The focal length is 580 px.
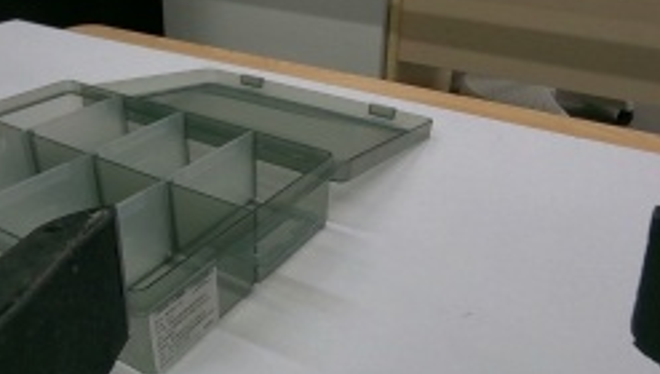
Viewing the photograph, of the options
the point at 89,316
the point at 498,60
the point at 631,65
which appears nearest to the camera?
the point at 89,316

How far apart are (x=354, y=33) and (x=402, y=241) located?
4.227 feet

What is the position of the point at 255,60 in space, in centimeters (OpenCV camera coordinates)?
(-8.0, -13.5, 61.8)

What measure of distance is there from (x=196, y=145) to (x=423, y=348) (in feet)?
0.581

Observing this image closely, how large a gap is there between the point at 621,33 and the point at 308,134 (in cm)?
109.1

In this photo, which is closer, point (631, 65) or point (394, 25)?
point (631, 65)

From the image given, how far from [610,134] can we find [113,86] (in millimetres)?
372

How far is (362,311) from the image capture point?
9.58 inches

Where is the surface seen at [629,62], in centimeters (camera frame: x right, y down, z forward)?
(64.2, -26.6, 124.7)

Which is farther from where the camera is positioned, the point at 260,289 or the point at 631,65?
the point at 631,65

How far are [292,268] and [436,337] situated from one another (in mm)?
74

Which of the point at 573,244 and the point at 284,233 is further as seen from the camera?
the point at 573,244

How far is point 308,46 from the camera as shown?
1599mm

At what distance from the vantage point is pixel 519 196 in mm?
336

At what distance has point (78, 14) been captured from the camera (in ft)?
4.765

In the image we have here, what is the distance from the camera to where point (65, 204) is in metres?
0.266

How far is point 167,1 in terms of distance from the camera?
1.825 metres

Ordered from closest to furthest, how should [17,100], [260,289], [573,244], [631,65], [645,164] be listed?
[260,289], [573,244], [17,100], [645,164], [631,65]

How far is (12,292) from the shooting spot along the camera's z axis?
2.54 inches

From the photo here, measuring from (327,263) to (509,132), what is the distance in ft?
0.685

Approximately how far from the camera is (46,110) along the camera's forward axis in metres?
0.350

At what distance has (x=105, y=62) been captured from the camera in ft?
1.735

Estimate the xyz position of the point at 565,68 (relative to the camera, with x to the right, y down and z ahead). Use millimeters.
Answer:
(535, -270, 1324)
